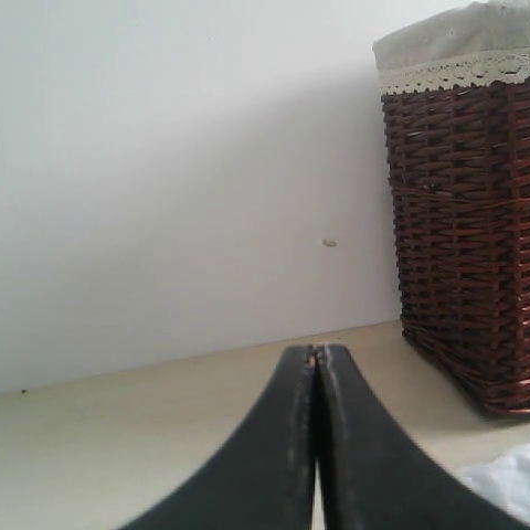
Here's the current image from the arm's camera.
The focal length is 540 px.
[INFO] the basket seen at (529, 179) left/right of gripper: right
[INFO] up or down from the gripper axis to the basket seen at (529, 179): down
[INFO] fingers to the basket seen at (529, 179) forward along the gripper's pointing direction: 0.325 meters
